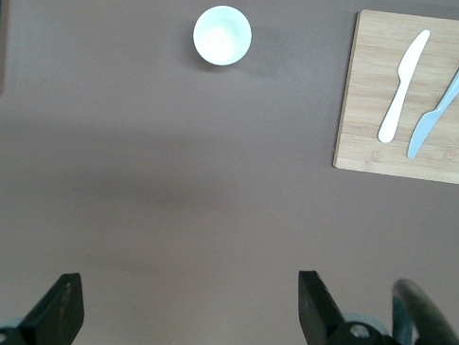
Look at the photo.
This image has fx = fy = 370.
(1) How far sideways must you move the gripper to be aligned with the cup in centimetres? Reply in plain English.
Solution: Looks like 2.5 cm to the right.
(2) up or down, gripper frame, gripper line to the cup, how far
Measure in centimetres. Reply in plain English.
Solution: Approximately 17.5 cm up.
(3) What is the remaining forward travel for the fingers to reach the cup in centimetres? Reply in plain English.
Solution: I'd say 37.9 cm.
